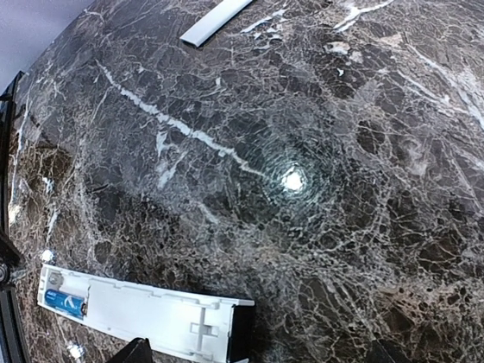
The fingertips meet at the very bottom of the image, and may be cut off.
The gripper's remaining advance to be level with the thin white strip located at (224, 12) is 19.9 cm.
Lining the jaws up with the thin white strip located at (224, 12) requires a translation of 3.0 cm left and 14.5 cm up.
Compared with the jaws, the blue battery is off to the left.
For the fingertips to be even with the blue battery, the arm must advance 4.1 cm.
